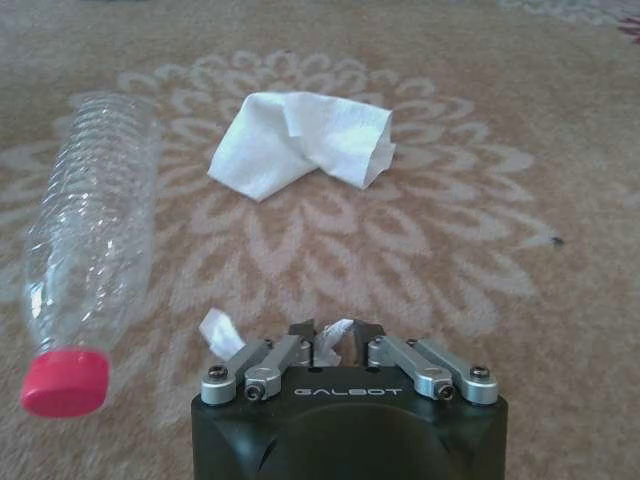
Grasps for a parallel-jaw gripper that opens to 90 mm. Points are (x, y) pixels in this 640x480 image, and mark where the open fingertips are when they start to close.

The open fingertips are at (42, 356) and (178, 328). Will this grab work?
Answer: No

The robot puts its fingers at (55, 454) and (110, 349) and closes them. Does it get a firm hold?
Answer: Yes

